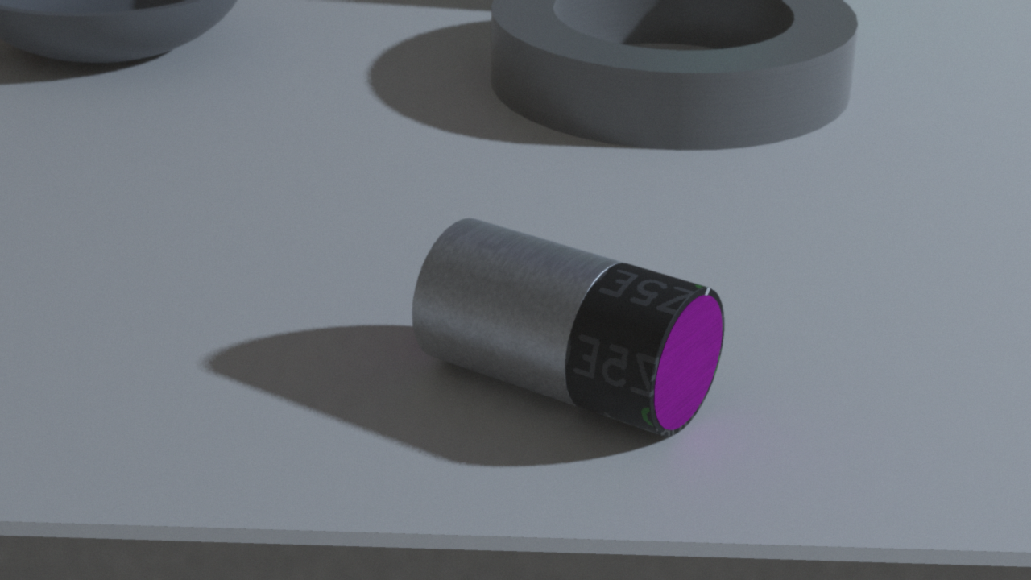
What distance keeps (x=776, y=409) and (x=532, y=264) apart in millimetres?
63

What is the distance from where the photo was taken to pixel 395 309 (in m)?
0.44

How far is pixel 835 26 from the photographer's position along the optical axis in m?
0.56

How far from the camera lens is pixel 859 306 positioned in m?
0.45

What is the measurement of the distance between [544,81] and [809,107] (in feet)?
0.26

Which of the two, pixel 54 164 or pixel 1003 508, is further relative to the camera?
pixel 54 164

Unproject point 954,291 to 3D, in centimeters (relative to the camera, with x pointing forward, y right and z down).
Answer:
(45.4, 11.0, 0.0)

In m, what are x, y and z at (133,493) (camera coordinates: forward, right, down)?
(0.366, -0.077, 0.041)

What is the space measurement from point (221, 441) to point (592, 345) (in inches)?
3.20

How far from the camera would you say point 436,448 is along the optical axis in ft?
1.26

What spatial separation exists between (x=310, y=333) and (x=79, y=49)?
18.6 cm

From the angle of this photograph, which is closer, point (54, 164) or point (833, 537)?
point (833, 537)

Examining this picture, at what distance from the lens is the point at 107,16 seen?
1.828 ft

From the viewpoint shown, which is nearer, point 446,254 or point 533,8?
point 446,254

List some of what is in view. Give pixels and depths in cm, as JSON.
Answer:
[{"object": "battery", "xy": [569, 325], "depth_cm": 38.0}]

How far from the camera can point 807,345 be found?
16.81 inches

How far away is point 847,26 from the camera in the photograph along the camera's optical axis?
56.2 cm

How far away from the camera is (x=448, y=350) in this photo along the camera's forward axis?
40.1 centimetres
